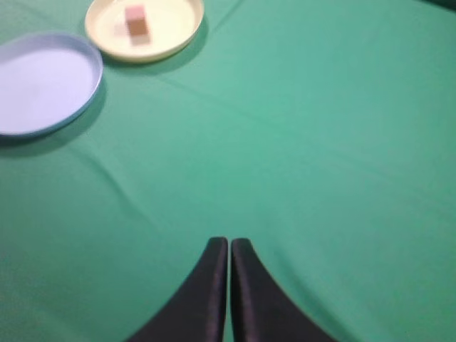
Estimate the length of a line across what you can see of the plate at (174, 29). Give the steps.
True span: about 17.2 cm
Opposite edges: (85, 31), (196, 31)
Span in pixels = 196 - 85 = 111 px
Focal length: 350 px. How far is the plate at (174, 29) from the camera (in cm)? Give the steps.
Distance from the camera = focal length * true span / span in pixels = 350 * 17.2 / 111 = 54.2 cm
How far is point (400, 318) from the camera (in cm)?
35.9
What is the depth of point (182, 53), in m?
0.557
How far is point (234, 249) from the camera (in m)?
0.105
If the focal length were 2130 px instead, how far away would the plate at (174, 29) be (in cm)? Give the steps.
Distance from the camera = focal length * true span / span in pixels = 2130 * 17.2 / 111 = 330.1 cm
